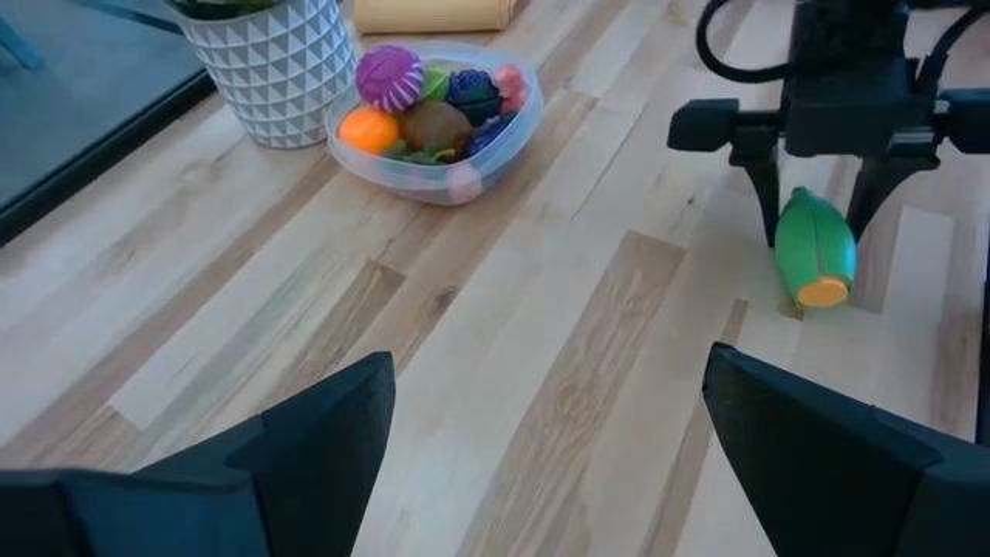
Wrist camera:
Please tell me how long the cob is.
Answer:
7.7 cm.
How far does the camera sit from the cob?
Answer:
32.1 cm.
